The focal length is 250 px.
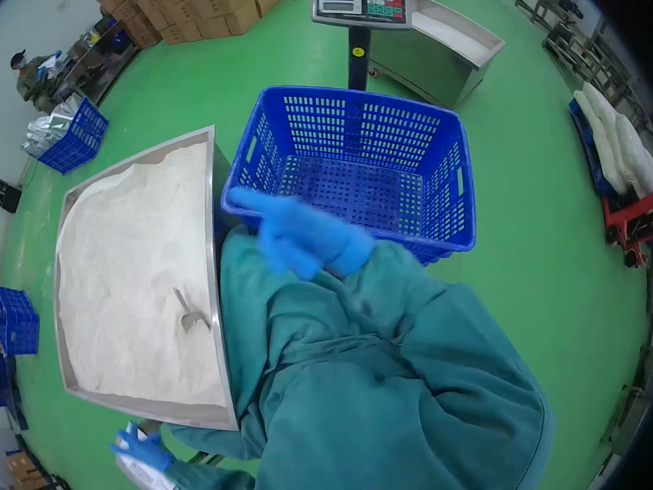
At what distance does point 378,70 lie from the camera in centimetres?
133.5

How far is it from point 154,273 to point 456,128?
107.3cm

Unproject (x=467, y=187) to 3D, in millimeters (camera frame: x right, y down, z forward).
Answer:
(361, -145, 555)

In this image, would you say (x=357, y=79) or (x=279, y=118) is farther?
(x=279, y=118)

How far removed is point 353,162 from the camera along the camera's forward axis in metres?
0.983

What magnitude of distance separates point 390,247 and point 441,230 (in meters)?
0.476

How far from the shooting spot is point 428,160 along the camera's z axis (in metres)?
0.835

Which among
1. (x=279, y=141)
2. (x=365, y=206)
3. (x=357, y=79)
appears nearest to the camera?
(x=357, y=79)

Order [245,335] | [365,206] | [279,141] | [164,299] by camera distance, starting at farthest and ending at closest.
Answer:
[365,206]
[279,141]
[164,299]
[245,335]

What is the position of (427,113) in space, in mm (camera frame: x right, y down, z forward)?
(314, -393, 638)

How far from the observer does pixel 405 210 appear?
934 millimetres

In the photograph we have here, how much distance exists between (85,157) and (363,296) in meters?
2.479

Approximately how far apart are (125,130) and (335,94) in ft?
6.531

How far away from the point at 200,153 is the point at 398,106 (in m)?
0.637

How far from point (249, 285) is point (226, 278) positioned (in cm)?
6.5

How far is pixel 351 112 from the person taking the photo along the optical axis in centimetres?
70.9

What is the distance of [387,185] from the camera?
96.3 cm

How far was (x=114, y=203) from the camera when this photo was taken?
0.646 meters

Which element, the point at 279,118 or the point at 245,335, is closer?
the point at 245,335

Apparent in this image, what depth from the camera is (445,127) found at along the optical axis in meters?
0.658

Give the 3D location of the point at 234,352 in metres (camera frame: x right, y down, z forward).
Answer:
(-0.201, 0.241, 0.497)

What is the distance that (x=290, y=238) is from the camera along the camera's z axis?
0.286 metres
